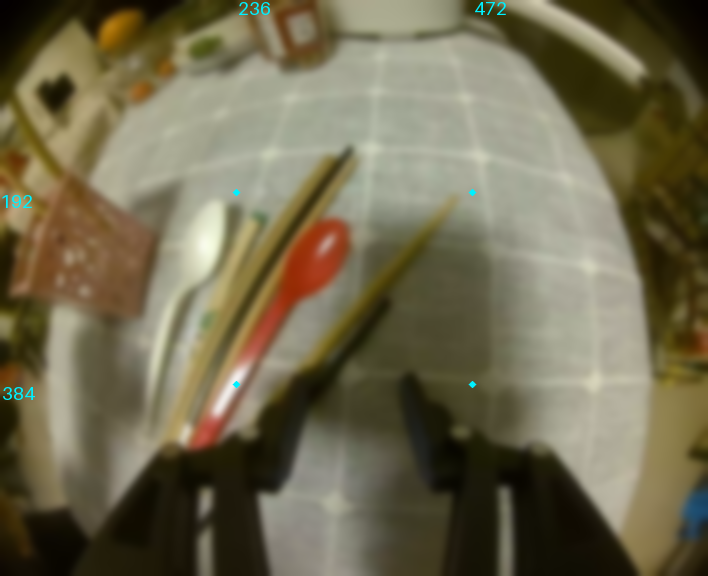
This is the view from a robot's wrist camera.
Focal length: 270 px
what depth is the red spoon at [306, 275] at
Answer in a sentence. The camera sees the red spoon at [306, 275] at a depth of 13.3 cm.
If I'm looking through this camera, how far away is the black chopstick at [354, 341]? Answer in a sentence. The estimated depth of the black chopstick at [354, 341] from the camera is 12.9 cm.
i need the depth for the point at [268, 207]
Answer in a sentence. The photo places the point at [268, 207] at a depth of 15.3 cm.
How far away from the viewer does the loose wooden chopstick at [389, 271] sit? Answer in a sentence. Along the camera's viewing axis, the loose wooden chopstick at [389, 271] is 13.5 cm out.
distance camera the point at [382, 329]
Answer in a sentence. As far as I can tell, the point at [382, 329] is 13.1 cm from the camera.
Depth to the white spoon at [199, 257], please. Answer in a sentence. From the viewpoint of this photo, the white spoon at [199, 257] is 13.8 cm away.
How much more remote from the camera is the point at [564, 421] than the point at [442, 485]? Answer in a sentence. The extra depth of the point at [564, 421] over the point at [442, 485] is 4.2 cm.
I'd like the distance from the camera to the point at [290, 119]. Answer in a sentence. In this image, the depth of the point at [290, 119] is roughly 16.8 cm.
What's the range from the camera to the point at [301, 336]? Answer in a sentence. The range from the camera to the point at [301, 336] is 13.5 cm.
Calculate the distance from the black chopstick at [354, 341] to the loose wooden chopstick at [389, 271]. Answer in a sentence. The real-world distance between the black chopstick at [354, 341] and the loose wooden chopstick at [389, 271] is approximately 3.9 cm.
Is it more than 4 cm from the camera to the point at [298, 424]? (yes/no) yes
